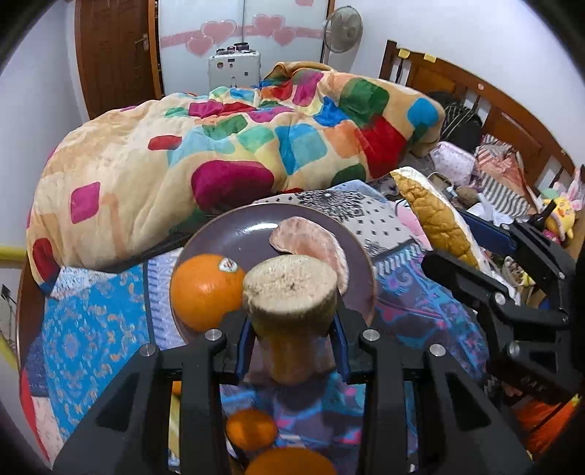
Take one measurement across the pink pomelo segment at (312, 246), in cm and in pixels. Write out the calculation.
Actual size ≈ 8.9 cm
Edges: (278, 224), (349, 271)
Apparent size = sqrt((349 - 278)^2 + (271 - 224)^2) = 85 px
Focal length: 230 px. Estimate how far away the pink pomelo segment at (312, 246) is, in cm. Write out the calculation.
Depth = focal length * actual size / apparent size = 230 * 8.9 / 85 = 24.1 cm
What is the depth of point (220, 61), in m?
1.117
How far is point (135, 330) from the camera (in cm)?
17.0
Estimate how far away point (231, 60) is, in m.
1.127
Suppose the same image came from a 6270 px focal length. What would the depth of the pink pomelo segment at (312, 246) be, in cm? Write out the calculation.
Depth = focal length * actual size / apparent size = 6270 * 8.9 / 85 = 656.5 cm
